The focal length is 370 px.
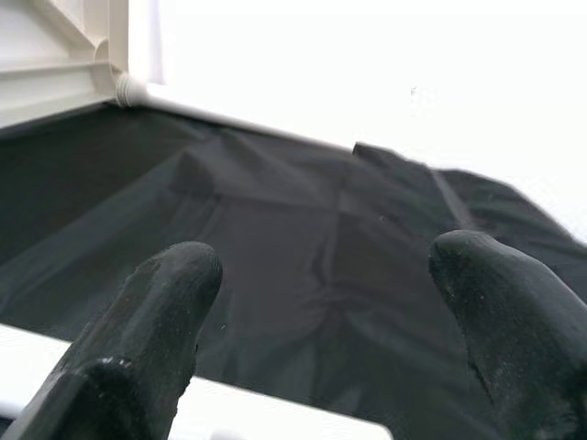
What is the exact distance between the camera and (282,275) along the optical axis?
0.237 m

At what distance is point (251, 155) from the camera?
0.452 m

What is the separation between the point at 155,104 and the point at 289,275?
1.453ft

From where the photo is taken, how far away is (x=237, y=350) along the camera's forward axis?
0.577 feet

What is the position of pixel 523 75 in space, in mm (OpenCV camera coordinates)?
(315, -192, 515)

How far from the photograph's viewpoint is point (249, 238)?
0.888 ft

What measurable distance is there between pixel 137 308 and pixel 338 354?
0.142 m

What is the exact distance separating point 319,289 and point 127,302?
17.2 cm

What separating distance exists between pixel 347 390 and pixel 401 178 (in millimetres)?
359

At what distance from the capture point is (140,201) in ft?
0.963

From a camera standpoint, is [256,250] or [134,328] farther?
[256,250]

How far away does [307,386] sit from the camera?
16.5cm

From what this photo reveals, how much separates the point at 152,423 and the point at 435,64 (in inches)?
22.58

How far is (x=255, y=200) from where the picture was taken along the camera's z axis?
1.096ft

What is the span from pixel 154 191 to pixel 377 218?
19.9 centimetres

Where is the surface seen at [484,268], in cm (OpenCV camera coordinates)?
(4.0, 1.1, 7.9)

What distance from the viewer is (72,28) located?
1.459 ft

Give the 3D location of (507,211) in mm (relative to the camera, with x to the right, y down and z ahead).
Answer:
(253, -3, 443)

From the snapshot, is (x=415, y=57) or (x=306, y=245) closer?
(x=306, y=245)

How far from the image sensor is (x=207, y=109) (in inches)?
22.18

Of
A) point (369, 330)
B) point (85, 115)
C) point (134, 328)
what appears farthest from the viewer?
point (85, 115)

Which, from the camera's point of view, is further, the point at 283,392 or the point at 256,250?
the point at 256,250

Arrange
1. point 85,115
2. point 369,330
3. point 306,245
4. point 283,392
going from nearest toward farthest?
point 283,392, point 369,330, point 306,245, point 85,115
